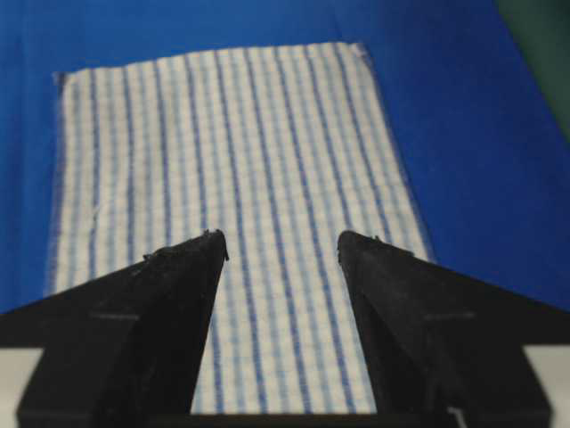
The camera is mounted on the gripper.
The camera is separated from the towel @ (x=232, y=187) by forty centimetres.
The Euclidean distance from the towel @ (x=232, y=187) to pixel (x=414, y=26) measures twenty-two centimetres.
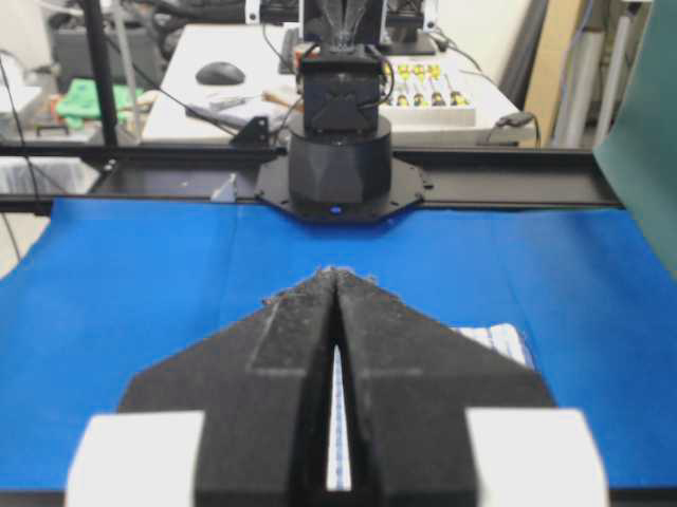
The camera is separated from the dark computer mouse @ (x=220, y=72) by one hundred twenty-seven centimetres.
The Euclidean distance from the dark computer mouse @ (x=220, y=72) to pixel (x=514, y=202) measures sixty-seven centimetres.
